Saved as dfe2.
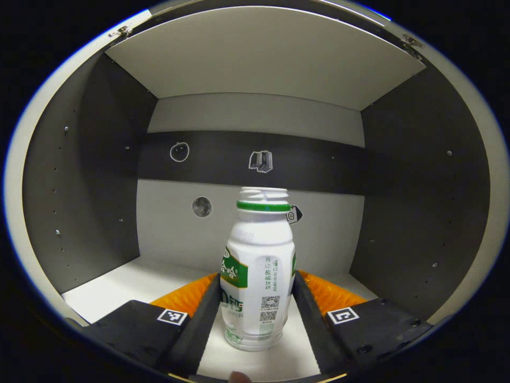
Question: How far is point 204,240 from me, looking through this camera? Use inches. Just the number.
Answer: 11.6

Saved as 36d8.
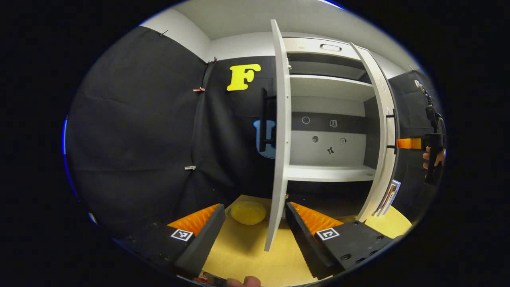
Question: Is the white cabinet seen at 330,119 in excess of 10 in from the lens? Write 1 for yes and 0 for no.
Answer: 1

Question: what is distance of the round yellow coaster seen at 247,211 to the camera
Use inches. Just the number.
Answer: 23.9

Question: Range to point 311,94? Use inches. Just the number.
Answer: 23.8

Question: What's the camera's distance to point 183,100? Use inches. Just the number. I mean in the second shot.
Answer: 30.8

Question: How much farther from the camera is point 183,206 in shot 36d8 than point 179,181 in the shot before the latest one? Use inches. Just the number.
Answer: 19.6

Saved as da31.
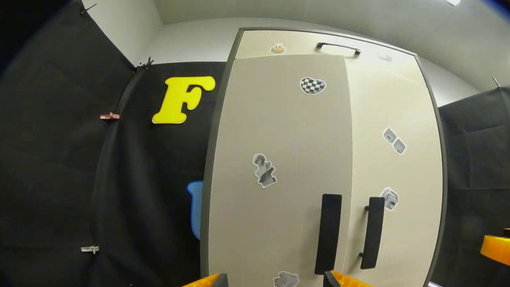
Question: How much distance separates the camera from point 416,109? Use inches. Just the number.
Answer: 14.4

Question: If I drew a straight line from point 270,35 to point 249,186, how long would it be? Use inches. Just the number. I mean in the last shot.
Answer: 18.5

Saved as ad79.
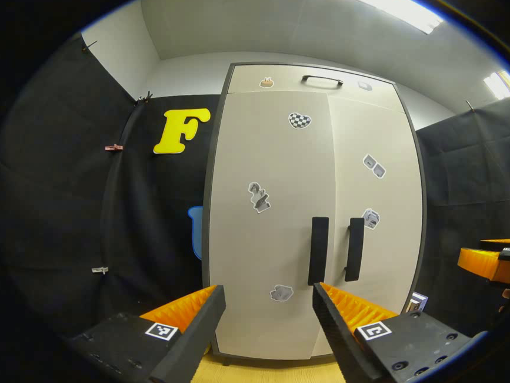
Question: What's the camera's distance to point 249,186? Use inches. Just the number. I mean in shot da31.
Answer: 14.0

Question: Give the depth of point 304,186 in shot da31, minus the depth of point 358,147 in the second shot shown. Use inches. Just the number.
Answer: -9.5

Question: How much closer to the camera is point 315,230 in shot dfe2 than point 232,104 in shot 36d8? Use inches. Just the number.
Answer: 27.0

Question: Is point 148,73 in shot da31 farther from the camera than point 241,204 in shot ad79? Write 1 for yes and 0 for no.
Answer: 1

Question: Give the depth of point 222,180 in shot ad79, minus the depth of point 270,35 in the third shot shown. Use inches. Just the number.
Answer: -4.4

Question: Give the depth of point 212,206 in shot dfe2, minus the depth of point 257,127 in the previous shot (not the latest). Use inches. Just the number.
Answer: -3.5

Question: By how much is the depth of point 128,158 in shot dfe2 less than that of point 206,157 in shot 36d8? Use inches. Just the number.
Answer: 28.7

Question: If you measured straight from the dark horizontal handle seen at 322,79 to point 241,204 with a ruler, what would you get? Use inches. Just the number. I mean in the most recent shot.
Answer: 17.7

